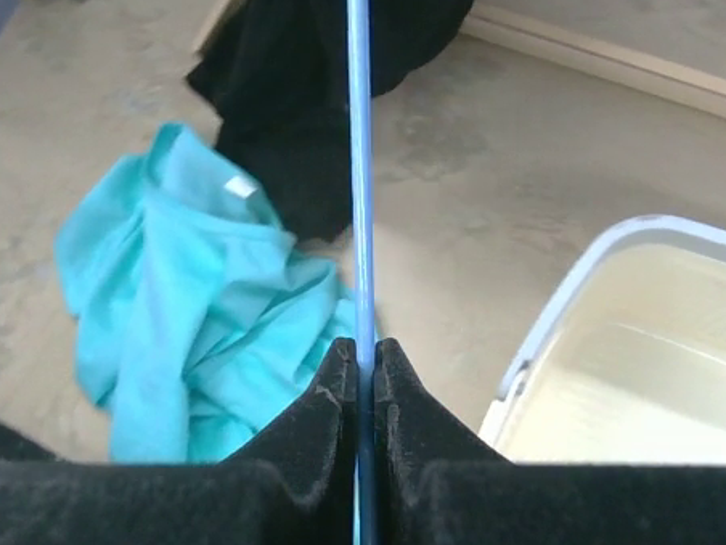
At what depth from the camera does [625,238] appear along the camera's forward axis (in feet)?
1.187

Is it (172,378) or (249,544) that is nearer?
(249,544)

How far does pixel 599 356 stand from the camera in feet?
1.716

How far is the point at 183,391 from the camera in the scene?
0.521 metres

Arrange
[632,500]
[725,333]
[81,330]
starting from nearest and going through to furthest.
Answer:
[632,500] → [725,333] → [81,330]

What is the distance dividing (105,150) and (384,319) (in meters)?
0.370

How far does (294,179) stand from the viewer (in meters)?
0.613

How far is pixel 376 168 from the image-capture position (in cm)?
62.2

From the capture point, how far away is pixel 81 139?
0.707m

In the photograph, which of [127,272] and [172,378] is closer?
[172,378]

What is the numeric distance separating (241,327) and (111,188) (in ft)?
0.707

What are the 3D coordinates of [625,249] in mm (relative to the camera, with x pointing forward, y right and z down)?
(374, 157, -13)

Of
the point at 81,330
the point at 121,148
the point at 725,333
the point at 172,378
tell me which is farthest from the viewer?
the point at 121,148

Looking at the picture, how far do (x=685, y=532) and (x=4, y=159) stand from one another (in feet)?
2.703

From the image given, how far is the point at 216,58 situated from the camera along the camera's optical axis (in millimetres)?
681

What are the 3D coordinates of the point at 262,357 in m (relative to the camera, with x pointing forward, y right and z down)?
(0.560, -0.089, 0.075)

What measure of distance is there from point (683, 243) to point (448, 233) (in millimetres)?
252

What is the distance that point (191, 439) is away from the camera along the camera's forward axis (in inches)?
21.84

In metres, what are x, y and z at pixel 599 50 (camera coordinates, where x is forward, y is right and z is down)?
(0.571, 0.215, -0.202)

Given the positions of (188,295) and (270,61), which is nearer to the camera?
(188,295)

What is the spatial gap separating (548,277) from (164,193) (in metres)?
0.364

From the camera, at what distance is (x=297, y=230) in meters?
0.604

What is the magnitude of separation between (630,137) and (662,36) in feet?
0.374
